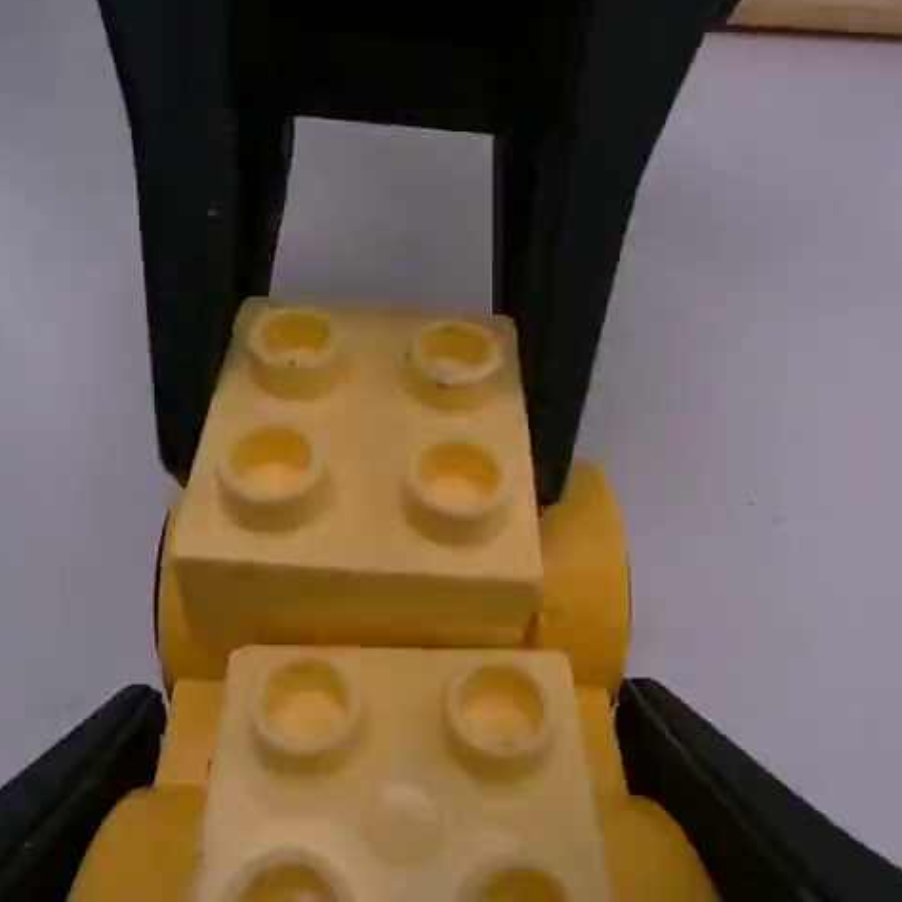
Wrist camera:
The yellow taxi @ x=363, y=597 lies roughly 3.5 cm from the fingertips.
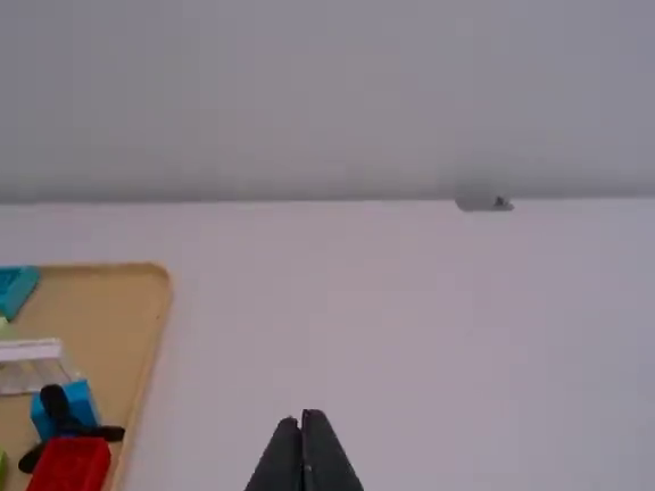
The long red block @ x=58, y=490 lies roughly 20.3 cm from the fingertips.
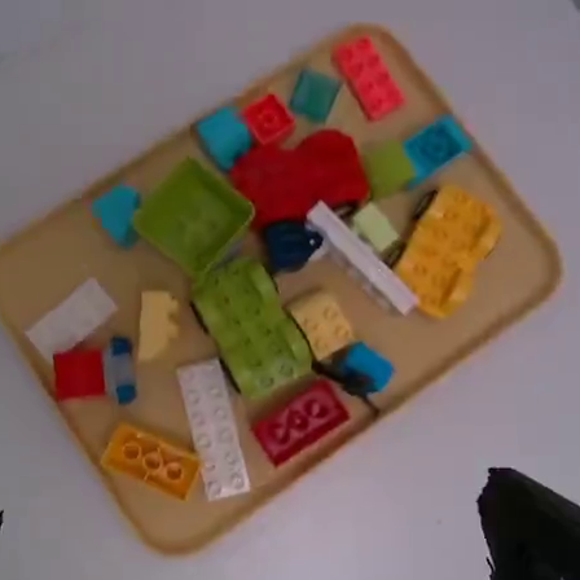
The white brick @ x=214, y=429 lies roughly 27.1 cm from the fingertips.
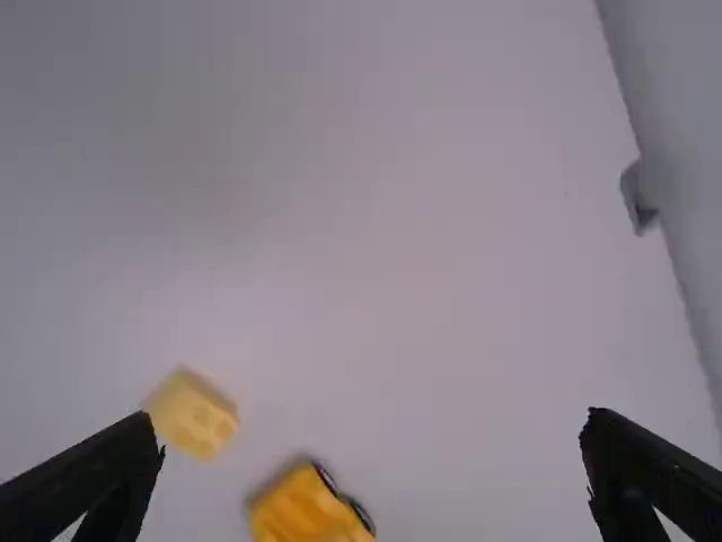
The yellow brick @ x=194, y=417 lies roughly 19.5 cm from the fingertips.
